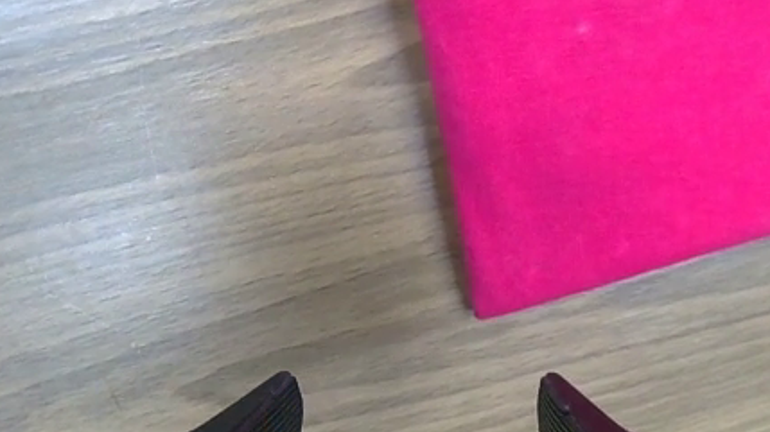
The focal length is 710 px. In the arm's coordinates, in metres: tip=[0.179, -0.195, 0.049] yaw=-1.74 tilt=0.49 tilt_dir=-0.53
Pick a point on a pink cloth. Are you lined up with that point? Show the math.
Pink cloth: pixel (693, 60)
Going straight down, the gripper lands at: (392, 314)
Gap right in the image ≈ 0.072 m
Gap up in the image ≈ 0.063 m
Image right, in the arm's axes = (cos(yaw), sin(yaw)) = (cos(-1.74), sin(-1.74)) = (-0.168, -0.986)
Image up, in the arm's axes = (-sin(yaw), cos(yaw)) = (0.986, -0.168)
Move = gap right · image right + gap up · image up = 0.072 · (-0.168, -0.986) + 0.063 · (0.986, -0.168) = (0.050, -0.082) m
Target = tip + move = (0.179, -0.195) + (0.050, -0.082) = (0.229, -0.277) m
Distance to move = √(0.050² + (-0.082)²) = 0.096 m
Lined up (within 0.02 m)? 0.096 ≥ 0.02, so no
